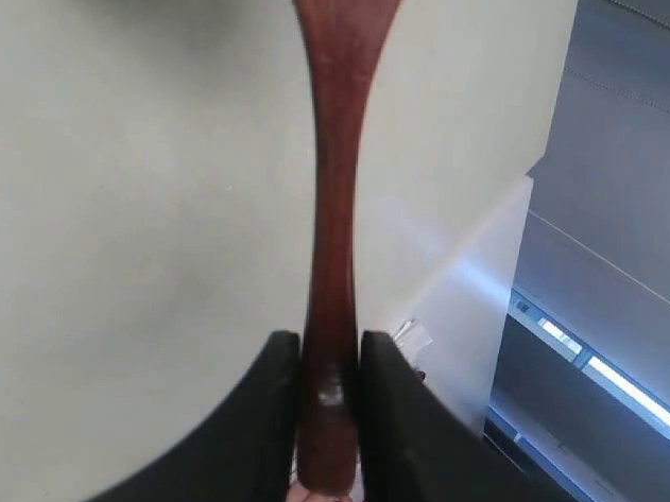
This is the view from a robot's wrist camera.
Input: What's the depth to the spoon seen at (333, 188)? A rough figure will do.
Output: 0.10 metres
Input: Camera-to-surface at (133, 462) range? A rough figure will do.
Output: 0.34 metres
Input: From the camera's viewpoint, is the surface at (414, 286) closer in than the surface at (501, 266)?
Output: yes
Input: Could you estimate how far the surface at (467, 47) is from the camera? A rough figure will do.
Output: 0.33 metres
